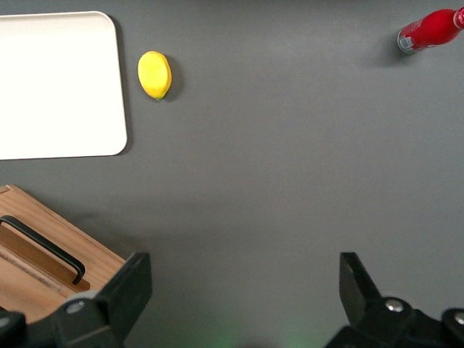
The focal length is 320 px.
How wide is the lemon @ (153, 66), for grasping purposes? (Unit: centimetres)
It's about 5.7 cm across.
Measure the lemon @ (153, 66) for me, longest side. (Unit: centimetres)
8.3 cm or so.
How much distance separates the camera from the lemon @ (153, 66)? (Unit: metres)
I'd say 0.574 m.
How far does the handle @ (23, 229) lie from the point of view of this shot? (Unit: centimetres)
Looks like 52.9 cm.
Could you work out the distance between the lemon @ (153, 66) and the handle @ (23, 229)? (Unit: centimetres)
They're about 34.9 cm apart.
